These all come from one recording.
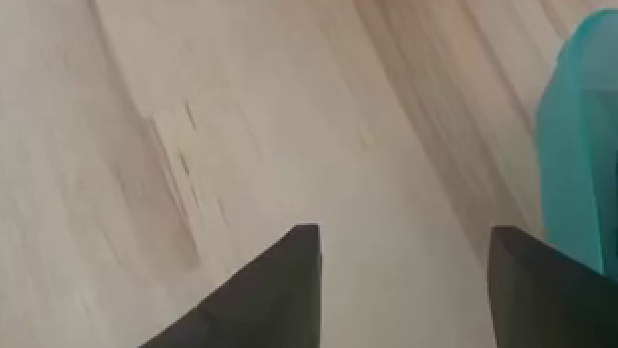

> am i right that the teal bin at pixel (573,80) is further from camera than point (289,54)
no
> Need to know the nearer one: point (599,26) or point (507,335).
point (507,335)
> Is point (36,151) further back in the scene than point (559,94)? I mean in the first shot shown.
yes
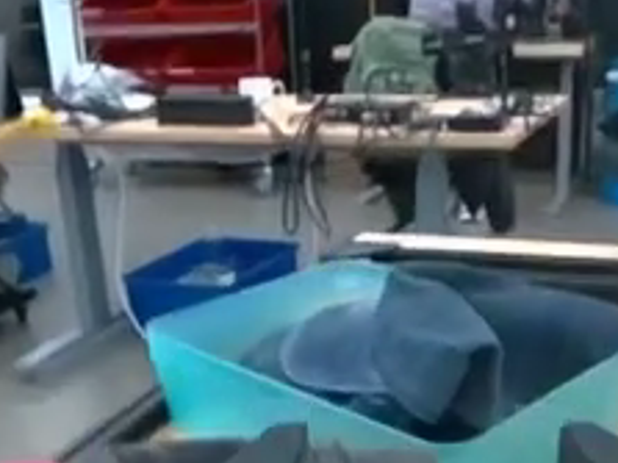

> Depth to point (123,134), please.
~259.0 cm
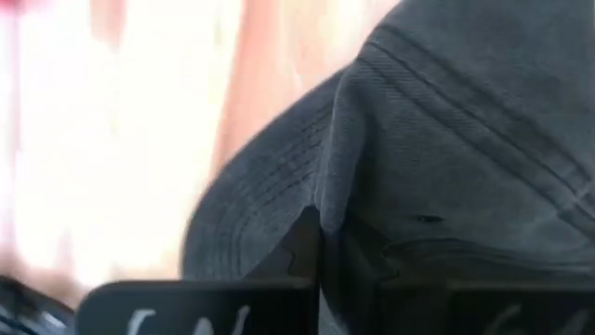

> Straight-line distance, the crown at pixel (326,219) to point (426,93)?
~6.3 cm
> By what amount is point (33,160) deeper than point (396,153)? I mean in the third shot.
~6.8 cm
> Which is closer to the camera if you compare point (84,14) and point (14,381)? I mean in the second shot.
point (14,381)
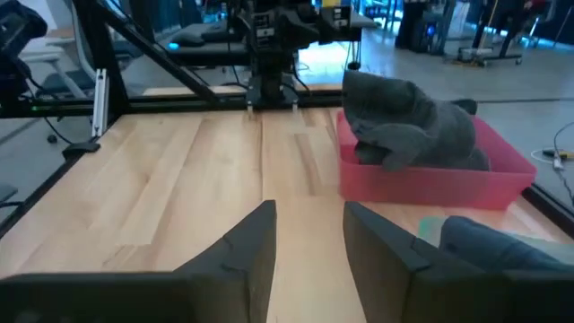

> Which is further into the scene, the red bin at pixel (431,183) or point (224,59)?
point (224,59)
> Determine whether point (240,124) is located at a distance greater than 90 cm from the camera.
no
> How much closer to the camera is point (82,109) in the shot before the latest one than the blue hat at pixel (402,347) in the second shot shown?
27.3 cm
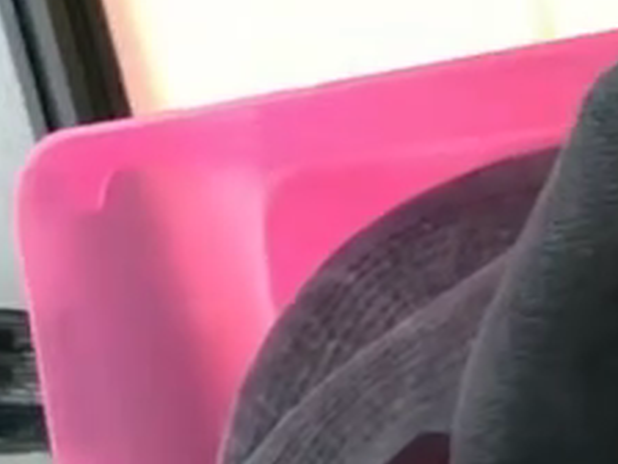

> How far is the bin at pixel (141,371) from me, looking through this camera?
~22.1 cm
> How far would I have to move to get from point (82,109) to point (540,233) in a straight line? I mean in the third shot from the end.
~24.3 cm
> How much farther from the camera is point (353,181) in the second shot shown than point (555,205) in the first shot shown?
371.2 cm
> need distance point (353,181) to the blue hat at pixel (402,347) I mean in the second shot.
~354.4 cm
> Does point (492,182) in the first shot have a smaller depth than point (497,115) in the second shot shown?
yes
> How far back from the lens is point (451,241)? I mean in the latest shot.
~11.5 cm
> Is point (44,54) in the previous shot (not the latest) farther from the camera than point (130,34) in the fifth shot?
yes
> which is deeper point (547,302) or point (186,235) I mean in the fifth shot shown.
point (186,235)
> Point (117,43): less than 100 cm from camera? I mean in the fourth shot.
yes
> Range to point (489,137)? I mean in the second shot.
~216.8 cm
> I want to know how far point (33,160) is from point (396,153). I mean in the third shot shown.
~21.8 cm
